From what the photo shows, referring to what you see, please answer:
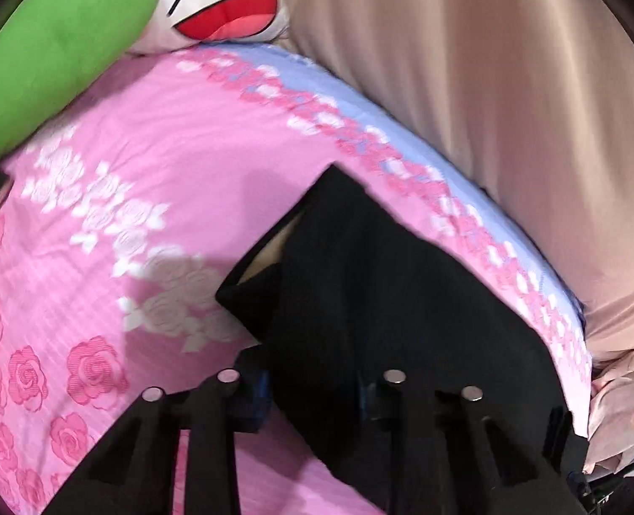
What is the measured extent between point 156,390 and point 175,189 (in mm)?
136

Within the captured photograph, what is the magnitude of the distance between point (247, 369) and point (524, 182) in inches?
18.07

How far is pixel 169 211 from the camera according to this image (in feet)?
0.481

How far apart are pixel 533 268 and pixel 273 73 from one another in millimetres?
588

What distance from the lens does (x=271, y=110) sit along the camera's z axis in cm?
25.7

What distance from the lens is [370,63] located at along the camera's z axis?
333 mm

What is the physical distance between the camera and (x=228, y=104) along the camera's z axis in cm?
23.3

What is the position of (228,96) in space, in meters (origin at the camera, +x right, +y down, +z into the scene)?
(-0.100, -0.184, 0.242)

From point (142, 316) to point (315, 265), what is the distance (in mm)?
102

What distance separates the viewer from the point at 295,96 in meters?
0.301

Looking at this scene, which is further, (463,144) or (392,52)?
(463,144)

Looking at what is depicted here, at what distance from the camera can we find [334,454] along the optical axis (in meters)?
0.101

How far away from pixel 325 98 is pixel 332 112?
43 mm

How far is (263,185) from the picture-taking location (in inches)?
7.56

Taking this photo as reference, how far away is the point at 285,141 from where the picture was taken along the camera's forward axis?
0.235 meters

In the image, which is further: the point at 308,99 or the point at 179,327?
the point at 308,99

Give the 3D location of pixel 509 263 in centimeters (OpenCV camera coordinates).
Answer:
(31.6, 0.9, 33.9)

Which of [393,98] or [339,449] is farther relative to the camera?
[393,98]

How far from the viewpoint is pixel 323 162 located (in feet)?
0.793

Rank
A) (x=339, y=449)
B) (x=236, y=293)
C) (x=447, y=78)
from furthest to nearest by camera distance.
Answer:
(x=447, y=78), (x=236, y=293), (x=339, y=449)

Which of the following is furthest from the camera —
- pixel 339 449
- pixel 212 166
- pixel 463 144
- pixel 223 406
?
pixel 463 144

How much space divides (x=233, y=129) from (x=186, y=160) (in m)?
0.065

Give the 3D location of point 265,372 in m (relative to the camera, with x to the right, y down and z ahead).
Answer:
(-0.019, 0.042, 0.086)
